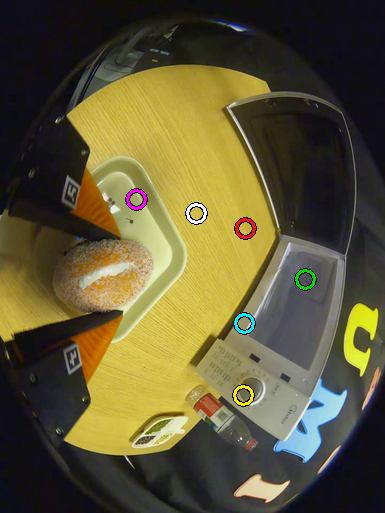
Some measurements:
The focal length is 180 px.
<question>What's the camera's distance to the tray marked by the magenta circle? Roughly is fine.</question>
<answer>It's about 15 cm away.</answer>
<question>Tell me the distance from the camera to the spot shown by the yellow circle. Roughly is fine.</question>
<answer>Looks like 18 cm.</answer>
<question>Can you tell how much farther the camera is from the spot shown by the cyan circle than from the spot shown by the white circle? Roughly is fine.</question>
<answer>9 cm more distance.</answer>
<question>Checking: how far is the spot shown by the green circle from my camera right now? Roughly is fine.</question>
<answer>Roughly 30 cm from the viewpoint.</answer>
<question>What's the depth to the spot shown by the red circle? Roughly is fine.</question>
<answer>Roughly 28 cm from the viewpoint.</answer>
